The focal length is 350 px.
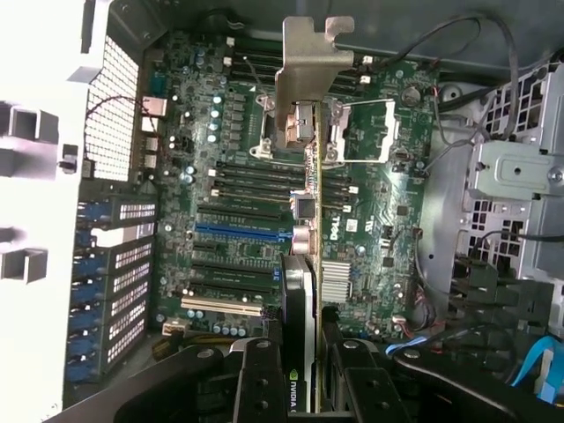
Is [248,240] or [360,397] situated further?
[248,240]

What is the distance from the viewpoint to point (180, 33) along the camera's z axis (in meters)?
0.368

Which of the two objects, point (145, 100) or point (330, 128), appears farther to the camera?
point (330, 128)

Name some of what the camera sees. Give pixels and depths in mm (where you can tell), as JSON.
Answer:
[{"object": "processor socket", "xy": [369, 131], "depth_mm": 378}, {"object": "gpu", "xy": [299, 287], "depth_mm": 138}, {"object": "silver bracket", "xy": [309, 66]}, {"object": "motherboard", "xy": [229, 176], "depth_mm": 372}]

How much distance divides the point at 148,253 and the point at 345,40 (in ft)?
0.986

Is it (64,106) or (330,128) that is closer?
(64,106)

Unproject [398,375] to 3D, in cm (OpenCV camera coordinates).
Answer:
(3.4, 4.6, 9.9)

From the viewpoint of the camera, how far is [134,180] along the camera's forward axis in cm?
34.5

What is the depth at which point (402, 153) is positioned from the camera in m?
0.370

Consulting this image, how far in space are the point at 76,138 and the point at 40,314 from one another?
280 millimetres

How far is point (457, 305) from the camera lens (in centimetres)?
32.9

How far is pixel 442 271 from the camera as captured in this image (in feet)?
1.314

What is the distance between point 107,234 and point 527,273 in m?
0.362

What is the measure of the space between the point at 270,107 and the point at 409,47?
145 millimetres

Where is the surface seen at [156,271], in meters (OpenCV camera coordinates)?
(-0.137, 0.061, 0.380)

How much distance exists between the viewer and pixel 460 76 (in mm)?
390

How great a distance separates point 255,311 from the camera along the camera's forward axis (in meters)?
0.370

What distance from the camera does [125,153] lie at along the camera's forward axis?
0.325m
